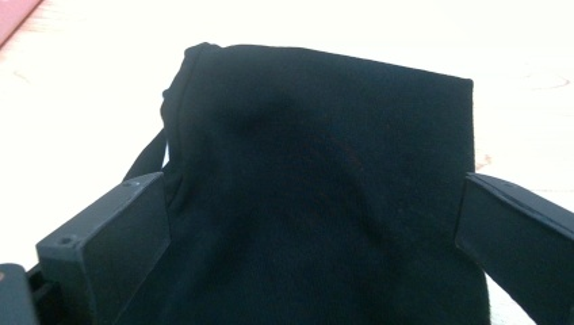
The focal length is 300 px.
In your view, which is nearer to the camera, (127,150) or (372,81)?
(372,81)

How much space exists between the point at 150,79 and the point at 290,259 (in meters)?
0.15

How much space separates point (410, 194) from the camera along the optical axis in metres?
0.13

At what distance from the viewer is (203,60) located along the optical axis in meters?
0.15

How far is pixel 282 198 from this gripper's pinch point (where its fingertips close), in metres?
0.02

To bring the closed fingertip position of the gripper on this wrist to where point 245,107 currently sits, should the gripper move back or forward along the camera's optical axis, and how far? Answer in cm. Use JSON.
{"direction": "forward", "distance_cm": 2.7}

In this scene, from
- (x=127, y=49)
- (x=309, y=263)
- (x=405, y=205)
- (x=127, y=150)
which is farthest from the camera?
(x=127, y=49)

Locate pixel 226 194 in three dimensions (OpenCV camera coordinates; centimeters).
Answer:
(-2.4, 1.3, 11.9)

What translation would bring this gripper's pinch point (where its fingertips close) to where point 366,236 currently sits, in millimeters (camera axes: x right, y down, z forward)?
(25, 25, 13)

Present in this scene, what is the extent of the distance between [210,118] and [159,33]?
11.6cm

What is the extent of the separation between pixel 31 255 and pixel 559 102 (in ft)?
0.97

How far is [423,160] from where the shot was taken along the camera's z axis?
0.14m

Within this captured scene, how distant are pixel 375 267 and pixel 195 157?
8.7 centimetres

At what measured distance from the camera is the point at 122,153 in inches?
6.71

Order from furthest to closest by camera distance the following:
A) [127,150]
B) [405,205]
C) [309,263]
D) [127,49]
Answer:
[127,49], [127,150], [405,205], [309,263]

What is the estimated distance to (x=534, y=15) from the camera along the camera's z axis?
7.73 inches

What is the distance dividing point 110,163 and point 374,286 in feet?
0.50

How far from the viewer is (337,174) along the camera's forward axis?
0.13m

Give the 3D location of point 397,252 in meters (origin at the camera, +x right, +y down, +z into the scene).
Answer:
(0.040, 0.033, 0.106)

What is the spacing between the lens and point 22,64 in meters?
0.21

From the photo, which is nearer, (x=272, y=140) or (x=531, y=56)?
(x=272, y=140)

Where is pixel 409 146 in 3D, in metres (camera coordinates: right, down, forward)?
(0.058, -0.007, 0.140)

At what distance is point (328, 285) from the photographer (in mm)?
117

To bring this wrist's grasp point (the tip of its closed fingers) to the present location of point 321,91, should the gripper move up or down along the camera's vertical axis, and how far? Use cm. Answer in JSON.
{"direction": "up", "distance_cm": 4.1}

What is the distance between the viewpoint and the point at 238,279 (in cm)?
10.3

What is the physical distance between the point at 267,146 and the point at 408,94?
0.08 meters

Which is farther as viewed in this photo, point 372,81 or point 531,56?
point 531,56
